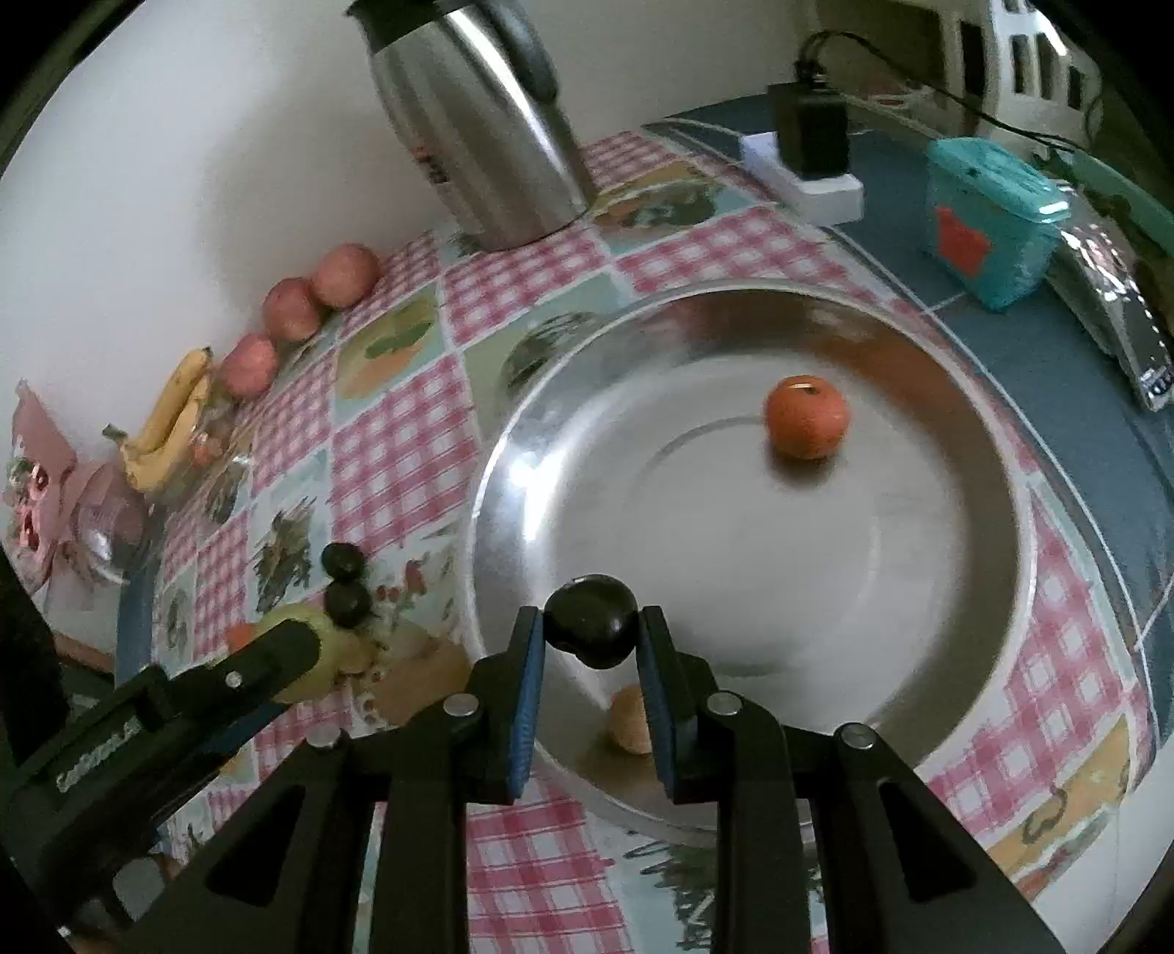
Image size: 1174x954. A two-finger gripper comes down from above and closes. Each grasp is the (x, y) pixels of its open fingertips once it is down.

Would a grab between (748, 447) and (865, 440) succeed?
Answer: Yes

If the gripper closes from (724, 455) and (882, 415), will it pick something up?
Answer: Yes

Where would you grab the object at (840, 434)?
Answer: [[740, 419], [868, 445]]

